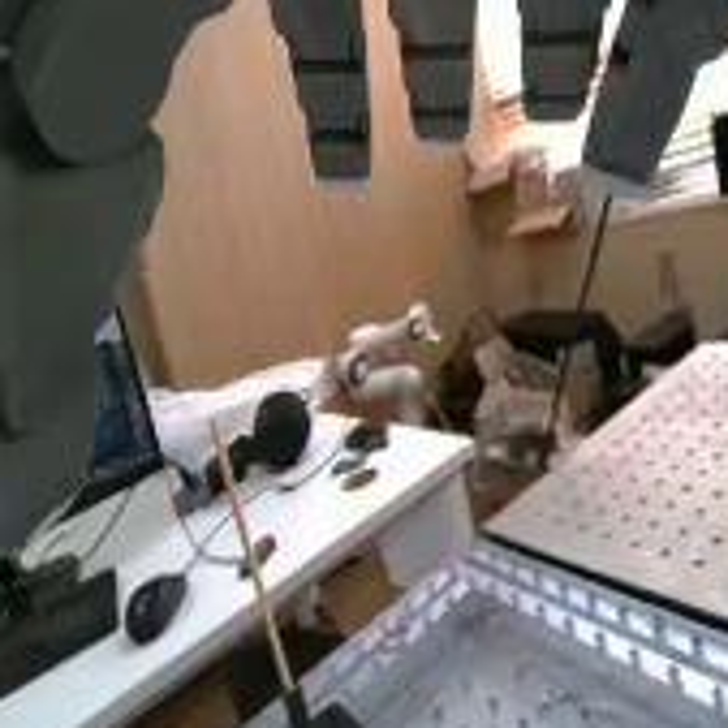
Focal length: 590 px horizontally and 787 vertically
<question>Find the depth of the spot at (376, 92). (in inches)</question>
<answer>approx. 127.1 in</answer>
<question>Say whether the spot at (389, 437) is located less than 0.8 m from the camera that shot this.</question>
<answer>no</answer>
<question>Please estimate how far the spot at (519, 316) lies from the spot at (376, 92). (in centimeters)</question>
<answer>approx. 122.8 cm</answer>
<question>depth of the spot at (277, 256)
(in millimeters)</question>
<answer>approx. 2819 mm</answer>
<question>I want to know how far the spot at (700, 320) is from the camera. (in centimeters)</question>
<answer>approx. 255.6 cm</answer>
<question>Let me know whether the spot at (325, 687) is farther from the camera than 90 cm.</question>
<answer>no</answer>
